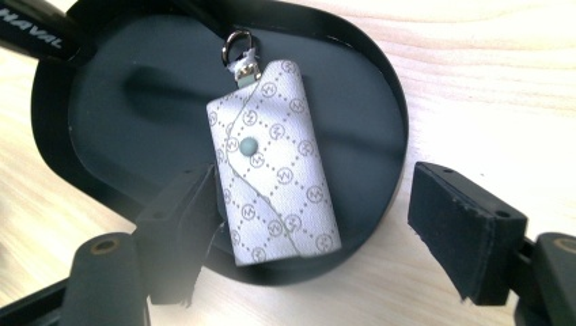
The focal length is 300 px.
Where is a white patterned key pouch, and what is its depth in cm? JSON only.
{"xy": [275, 159], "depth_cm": 15.7}
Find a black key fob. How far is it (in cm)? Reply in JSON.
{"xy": [30, 23], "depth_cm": 17.8}
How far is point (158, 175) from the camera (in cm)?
21.9
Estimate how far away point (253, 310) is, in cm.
18.0
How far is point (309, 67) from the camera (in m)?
0.182
